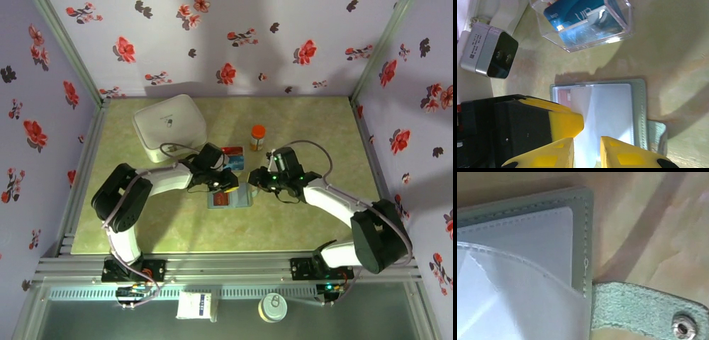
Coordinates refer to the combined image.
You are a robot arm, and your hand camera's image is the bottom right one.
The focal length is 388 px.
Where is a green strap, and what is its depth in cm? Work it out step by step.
Location: (640, 314)
Edges: (648, 336), (660, 290)
Size in pixels = √((660 − 648)² + (336 − 290)²) = 48 px
Physical size ≈ 2.0 cm
Distance = focal length × physical size / size in pixels = 388 × 2.0 / 48 = 16.2 cm
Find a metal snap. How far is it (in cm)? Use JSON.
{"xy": [681, 329], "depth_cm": 14.9}
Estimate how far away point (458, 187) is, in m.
0.105
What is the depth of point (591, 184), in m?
0.141
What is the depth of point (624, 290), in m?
0.159
